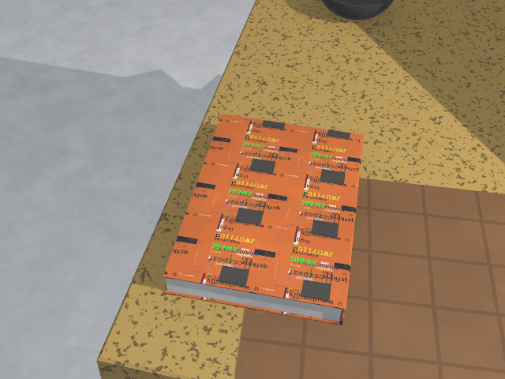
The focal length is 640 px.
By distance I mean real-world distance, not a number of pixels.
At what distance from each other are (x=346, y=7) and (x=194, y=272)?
15.43 inches

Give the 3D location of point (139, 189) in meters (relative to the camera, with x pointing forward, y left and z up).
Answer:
(1.449, 0.255, 0.001)

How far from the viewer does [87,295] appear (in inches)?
48.77

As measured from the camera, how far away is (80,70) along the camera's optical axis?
176.4 centimetres

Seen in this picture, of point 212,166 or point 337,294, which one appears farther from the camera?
point 212,166

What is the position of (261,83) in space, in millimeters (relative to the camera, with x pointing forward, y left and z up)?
(647, -9, 107)

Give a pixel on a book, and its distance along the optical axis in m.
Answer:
(271, 220), 0.487 m

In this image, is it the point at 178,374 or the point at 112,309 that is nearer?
the point at 178,374

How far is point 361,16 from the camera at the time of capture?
71.9 centimetres

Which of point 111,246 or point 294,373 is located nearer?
point 294,373

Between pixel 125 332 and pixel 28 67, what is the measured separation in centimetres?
149.3

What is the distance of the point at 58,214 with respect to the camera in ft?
4.544

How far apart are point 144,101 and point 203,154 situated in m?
1.152

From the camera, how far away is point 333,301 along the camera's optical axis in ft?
1.433

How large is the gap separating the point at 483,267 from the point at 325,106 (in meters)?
0.220

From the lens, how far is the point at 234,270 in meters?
0.452

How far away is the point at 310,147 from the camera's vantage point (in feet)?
1.801

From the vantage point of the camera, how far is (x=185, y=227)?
479 millimetres
